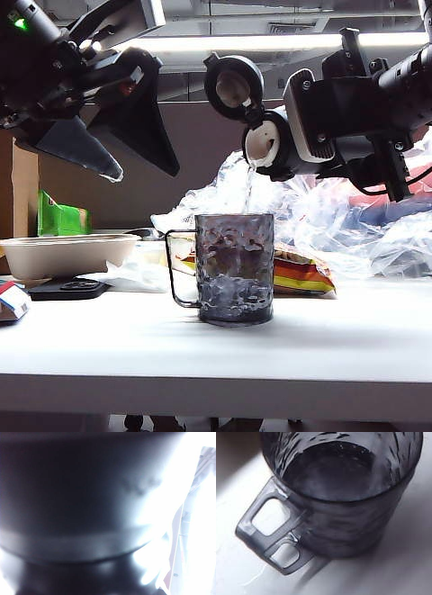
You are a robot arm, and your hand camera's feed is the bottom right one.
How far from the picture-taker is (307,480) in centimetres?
25.5

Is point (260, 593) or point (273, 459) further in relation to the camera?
point (260, 593)

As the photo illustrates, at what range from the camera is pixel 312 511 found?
0.170 meters

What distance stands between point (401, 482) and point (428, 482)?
0.115 meters

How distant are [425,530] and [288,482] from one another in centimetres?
9.7

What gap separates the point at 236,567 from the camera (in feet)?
0.809

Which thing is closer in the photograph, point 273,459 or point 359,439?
point 273,459

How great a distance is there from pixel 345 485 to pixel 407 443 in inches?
2.77

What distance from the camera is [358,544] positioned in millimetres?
223

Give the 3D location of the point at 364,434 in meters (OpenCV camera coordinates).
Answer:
(0.025, -0.049, 0.229)

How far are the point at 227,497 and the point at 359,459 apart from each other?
9.7cm

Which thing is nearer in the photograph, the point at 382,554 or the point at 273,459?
the point at 273,459

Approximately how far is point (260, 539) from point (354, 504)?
45 millimetres

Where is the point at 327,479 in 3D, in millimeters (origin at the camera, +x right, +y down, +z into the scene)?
(3, -23, 255)

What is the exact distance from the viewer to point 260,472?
0.893ft

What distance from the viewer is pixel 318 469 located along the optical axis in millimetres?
256

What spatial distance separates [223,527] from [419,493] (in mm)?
138

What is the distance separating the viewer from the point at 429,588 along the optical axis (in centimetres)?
24.3

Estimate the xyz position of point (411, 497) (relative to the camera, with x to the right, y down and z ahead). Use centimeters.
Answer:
(6.1, -1.1, 26.5)

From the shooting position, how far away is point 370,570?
0.246 metres

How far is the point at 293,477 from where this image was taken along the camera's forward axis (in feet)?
0.819
